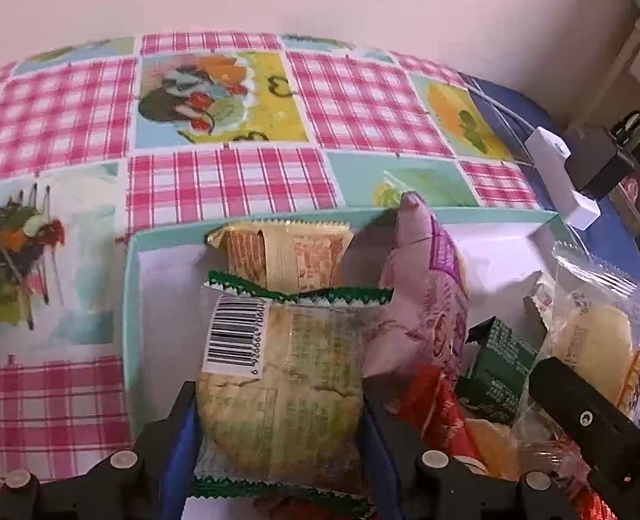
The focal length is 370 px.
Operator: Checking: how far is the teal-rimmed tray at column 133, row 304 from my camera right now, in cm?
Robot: 13.1 cm from the camera.
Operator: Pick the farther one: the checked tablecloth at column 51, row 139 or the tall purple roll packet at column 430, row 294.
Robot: The checked tablecloth is further.
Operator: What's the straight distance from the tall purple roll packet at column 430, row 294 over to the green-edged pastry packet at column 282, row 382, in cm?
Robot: I'd say 7.3 cm.
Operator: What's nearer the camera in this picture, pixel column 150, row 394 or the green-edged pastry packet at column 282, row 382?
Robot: The closer one is the green-edged pastry packet at column 282, row 382.
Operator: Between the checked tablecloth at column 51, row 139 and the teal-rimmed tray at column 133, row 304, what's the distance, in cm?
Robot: 15.5 cm
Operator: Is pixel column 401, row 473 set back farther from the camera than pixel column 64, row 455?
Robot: No.
